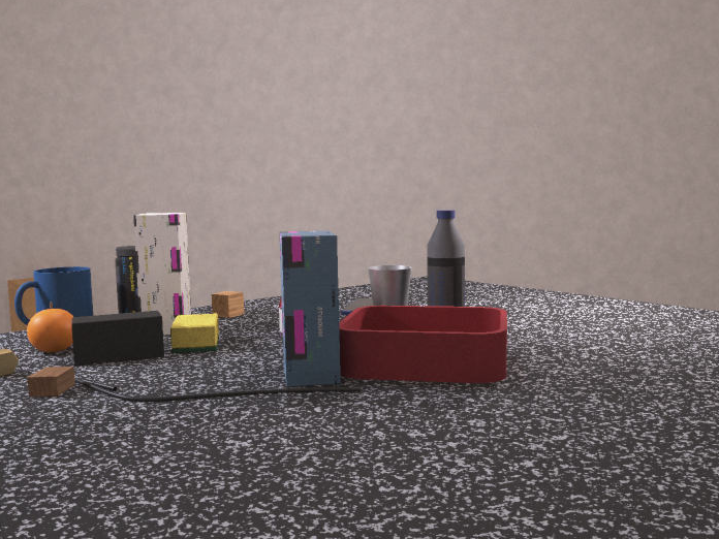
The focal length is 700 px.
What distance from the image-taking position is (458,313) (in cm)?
97.8

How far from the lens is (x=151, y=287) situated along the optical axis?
1.103 meters

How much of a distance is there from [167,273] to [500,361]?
55.7cm

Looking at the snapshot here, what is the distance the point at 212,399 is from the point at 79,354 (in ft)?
0.866

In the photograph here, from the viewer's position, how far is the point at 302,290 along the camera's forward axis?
2.617ft

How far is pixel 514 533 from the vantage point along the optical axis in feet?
1.507

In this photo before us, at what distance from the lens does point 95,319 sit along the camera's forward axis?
94.3 centimetres

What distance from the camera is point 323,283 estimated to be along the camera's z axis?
800 mm

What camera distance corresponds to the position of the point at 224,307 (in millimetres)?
1255

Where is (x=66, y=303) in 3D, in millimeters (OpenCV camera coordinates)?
(-463, 53, 1106)

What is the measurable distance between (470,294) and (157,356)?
714mm

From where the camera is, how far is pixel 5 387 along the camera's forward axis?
83.0 cm

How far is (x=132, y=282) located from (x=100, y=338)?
249 mm

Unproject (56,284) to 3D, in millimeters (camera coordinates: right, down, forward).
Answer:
(-476, 24, 1099)

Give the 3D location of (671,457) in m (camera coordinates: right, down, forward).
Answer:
(0.259, 0.156, 0.579)

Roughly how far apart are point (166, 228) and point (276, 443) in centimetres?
56.1

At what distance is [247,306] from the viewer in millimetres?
1373

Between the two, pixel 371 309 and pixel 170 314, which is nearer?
pixel 371 309

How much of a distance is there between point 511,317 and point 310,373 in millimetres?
507
